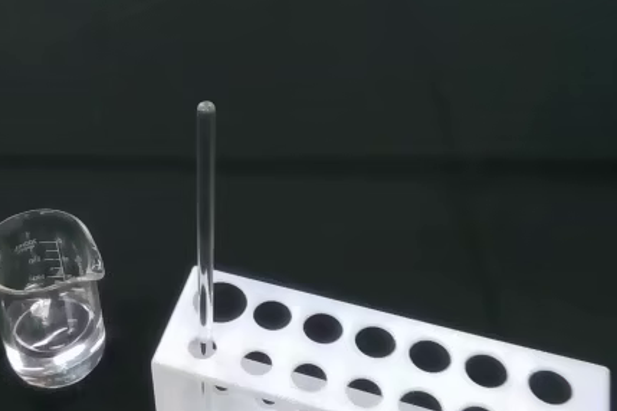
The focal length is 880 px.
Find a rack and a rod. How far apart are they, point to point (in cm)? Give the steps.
Rack: pixel (386, 394), depth ≈ 45.0 cm
Rod: pixel (204, 222), depth ≈ 42.1 cm
Difference in the image plane ≈ 13.0 cm
Depth difference = 45.0 − 42.1 = 2.9 cm
Total distance = √(difference in the image plane² + depth difference²) = √(13.0² + 2.9²) = 13.3 cm
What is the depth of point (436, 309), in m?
0.598
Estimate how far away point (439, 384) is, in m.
0.453
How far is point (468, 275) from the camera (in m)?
0.620
